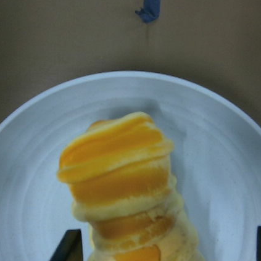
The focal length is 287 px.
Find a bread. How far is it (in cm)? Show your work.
Location: (126, 186)
Endpoints: (79, 220), (178, 192)
Apparent size = √((178 − 79)² + (220 − 192)²) = 103 px
Real size ≈ 5.5 cm
Distance from the camera = focal length × real size ÷ apparent size = 287 × 5.5 ÷ 103 = 15.3 cm
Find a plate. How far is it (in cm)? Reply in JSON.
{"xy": [237, 161], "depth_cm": 17.7}
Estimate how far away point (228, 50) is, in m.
0.177
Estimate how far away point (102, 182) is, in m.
0.141
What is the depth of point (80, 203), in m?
0.144
